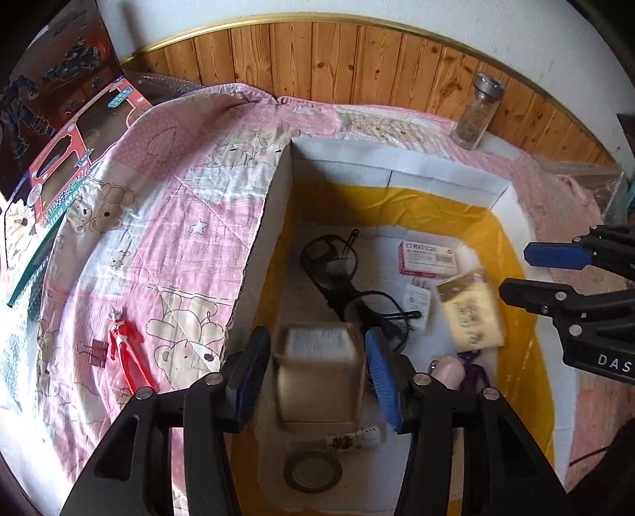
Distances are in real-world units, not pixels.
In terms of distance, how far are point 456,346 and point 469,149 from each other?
45.4cm

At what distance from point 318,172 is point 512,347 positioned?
9.81 inches

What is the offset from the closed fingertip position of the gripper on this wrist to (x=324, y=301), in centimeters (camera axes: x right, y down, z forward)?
(0.7, -0.3, 10.8)

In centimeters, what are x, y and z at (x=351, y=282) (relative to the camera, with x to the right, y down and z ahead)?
(3.2, 1.3, 23.1)

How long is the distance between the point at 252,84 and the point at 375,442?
26.58 inches

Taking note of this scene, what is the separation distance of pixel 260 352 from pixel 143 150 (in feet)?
1.313

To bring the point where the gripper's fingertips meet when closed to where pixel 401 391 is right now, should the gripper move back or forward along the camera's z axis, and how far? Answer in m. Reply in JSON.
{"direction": "back", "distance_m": 0.061}

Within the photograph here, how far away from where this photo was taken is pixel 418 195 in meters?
0.218

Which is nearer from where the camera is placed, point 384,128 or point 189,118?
point 189,118

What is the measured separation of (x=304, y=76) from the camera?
41.9 cm

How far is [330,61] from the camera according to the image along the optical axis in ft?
1.254

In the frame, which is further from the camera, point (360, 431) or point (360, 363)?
point (360, 431)

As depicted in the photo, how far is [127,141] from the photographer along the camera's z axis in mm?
255

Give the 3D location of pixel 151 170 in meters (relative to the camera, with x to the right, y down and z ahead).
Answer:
(-0.286, -0.170, 0.324)

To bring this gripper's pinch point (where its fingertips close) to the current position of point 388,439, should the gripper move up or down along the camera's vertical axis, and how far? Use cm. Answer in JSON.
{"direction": "down", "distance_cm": 11.9}

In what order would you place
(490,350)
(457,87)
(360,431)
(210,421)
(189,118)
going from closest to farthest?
(210,421), (360,431), (490,350), (189,118), (457,87)

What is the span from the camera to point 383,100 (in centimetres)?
45.2

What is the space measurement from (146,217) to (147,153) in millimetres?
121

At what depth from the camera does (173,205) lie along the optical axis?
11.99 inches

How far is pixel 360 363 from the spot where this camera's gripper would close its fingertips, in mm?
32

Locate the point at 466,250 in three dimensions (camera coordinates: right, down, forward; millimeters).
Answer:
(187, -23, 265)

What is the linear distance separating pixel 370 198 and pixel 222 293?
0.588ft

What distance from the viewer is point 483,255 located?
0.773 ft

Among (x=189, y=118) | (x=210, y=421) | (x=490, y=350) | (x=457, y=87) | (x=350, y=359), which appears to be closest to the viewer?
(x=210, y=421)

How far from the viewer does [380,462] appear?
0.534ft

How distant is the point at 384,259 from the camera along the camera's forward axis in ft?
0.874

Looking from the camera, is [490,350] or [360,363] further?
[490,350]
